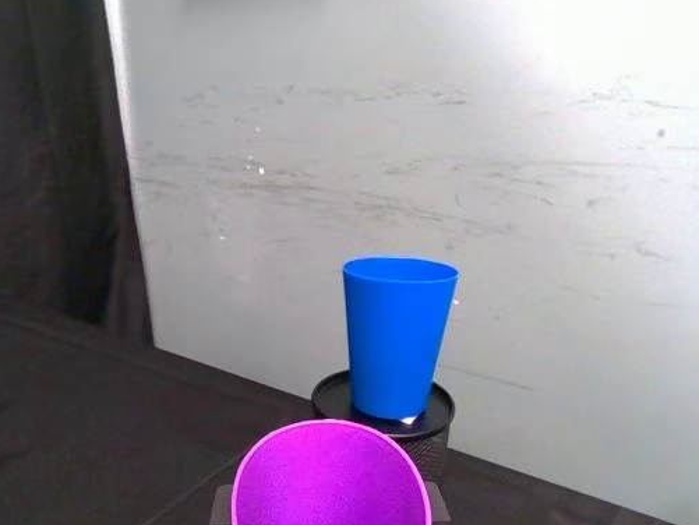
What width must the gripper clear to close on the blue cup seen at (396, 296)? 50 mm
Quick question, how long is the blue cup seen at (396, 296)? 95 mm
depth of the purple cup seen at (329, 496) 170 mm
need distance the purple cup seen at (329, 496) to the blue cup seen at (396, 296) 135 mm
